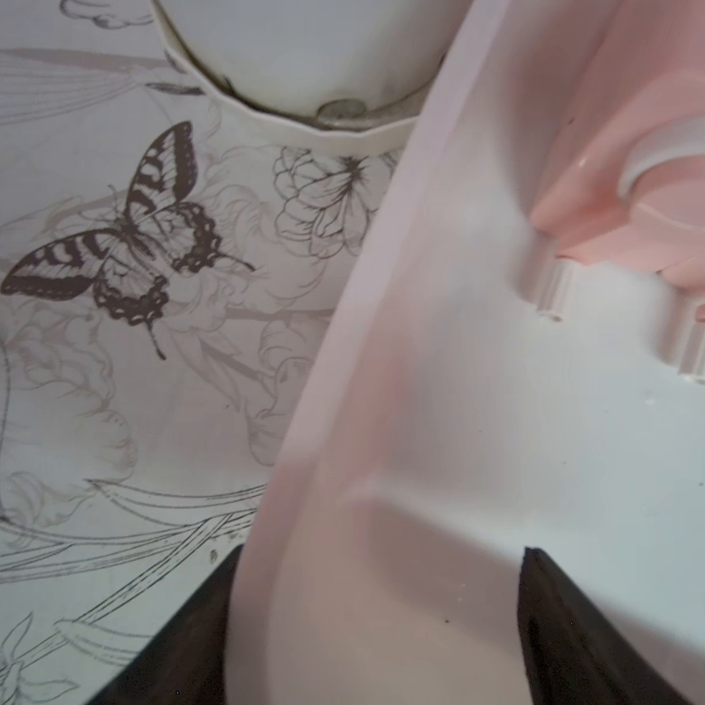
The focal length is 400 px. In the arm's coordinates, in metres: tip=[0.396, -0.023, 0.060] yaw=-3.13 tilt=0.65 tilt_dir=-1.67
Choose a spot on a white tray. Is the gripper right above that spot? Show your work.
White tray: pixel (490, 429)
Where the gripper would land: (381, 524)
Offset right in the image ~ 0.037 m
Offset up in the image ~ 0.030 m
Image right, in the arm's axes = (cos(yaw), sin(yaw)) = (cos(-3.13), sin(-3.13)) = (-1.000, -0.012)
Image up, in the arm's axes = (-sin(yaw), cos(yaw)) = (0.012, -1.000)
Move = offset right * image right + offset up * image up = 0.037 * (-1.000, -0.012) + 0.030 * (0.012, -1.000) = (-0.037, -0.030) m
Goal = tip + move = (0.396, -0.023) + (-0.037, -0.030) = (0.359, -0.053) m
Distance to move = sqrt((-0.037)**2 + (-0.030)**2) = 0.048 m
Lined up (within 0.02 m)? 0.048 >= 0.02, so no
